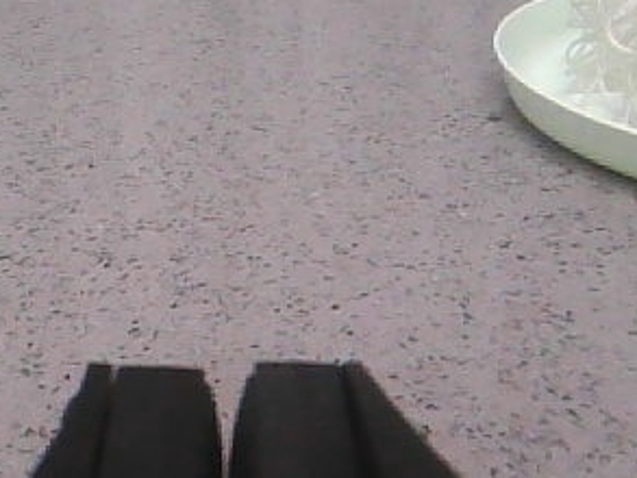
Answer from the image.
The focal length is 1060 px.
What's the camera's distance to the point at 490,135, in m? 0.368 metres.
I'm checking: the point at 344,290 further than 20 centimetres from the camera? Yes.
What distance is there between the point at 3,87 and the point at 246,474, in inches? 13.1 inches.
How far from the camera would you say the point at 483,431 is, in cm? 23.1 centimetres.
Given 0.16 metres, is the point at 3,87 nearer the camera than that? No.
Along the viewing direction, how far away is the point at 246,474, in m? 0.097 metres.
